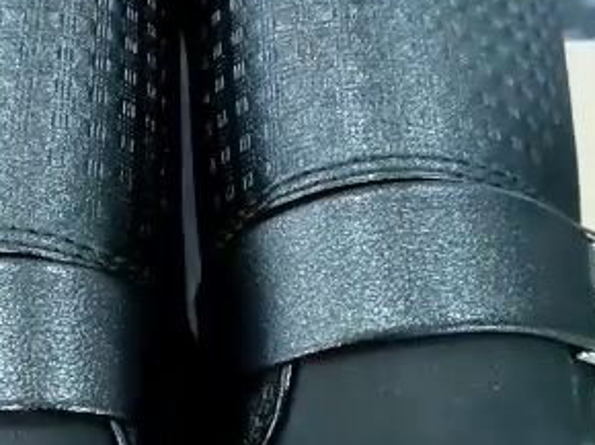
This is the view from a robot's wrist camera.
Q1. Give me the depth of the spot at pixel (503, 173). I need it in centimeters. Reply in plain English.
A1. I'd say 11.0 cm.

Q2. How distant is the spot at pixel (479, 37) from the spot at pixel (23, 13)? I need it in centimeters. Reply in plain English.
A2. Around 7.0 cm, point to point.

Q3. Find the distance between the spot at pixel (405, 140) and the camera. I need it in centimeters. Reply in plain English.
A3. 10.7 cm, roughly.

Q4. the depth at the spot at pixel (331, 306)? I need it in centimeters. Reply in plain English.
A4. About 9.9 cm.

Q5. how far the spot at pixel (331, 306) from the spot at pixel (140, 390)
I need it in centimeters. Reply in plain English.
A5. My estimate is 2.9 cm.

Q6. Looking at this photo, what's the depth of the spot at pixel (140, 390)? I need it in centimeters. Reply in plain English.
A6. 10.1 cm from the camera.

